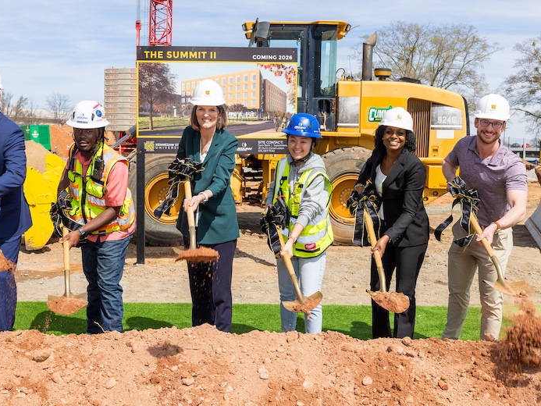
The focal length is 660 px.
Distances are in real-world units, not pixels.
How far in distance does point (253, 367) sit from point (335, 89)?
23.0ft

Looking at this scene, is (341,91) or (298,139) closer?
(298,139)

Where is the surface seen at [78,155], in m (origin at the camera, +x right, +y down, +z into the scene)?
(-1.24, -0.31, 4.22)

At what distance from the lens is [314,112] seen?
33.1ft

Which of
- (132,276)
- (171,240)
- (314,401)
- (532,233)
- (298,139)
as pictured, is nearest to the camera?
(314,401)

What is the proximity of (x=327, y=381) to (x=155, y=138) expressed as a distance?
15.6 ft

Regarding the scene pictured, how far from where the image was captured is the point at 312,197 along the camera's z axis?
4.18m

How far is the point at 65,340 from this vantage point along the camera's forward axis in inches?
154

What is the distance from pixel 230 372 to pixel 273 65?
17.0 feet

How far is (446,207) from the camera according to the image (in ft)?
56.8

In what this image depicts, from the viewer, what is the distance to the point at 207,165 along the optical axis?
13.9ft

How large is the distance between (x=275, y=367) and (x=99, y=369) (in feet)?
3.22

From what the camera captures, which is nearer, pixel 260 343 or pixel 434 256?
pixel 260 343

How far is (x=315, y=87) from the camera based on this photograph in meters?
10.1

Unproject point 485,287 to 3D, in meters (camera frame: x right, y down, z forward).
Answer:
(1.44, 0.57, 4.46)

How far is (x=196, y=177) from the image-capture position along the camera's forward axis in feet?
14.1

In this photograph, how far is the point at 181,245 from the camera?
9.46 m

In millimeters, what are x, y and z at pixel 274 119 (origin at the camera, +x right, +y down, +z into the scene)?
(48, -1071, 8415)

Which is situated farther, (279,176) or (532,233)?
(532,233)

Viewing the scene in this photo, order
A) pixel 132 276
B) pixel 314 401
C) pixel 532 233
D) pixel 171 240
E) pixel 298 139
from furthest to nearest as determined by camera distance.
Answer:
pixel 532 233 → pixel 171 240 → pixel 132 276 → pixel 298 139 → pixel 314 401

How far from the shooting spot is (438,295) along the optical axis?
705 centimetres

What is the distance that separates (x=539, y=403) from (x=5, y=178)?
11.1 ft

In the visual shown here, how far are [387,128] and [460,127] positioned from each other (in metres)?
6.78
